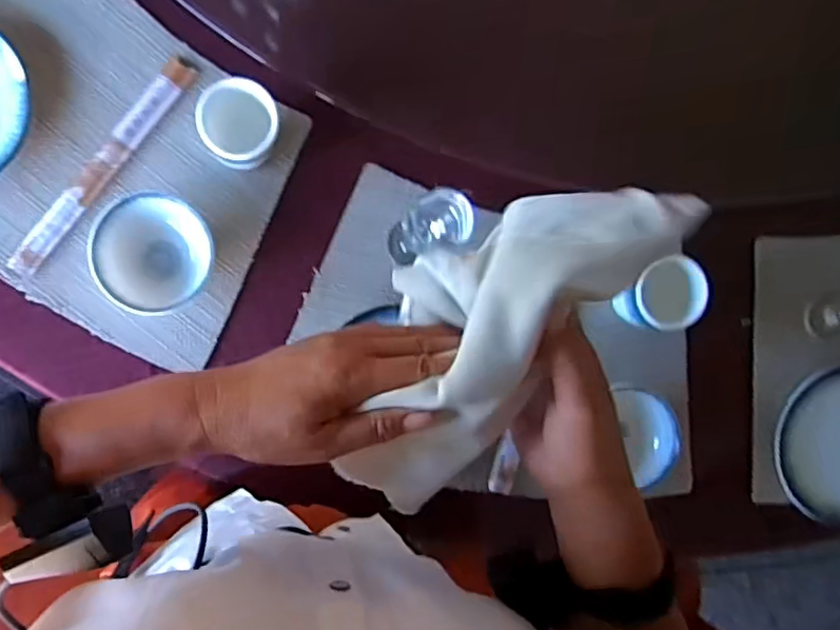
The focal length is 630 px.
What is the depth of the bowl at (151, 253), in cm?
62.7
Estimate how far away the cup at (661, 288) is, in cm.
64.0
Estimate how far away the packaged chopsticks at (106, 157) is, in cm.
63.7
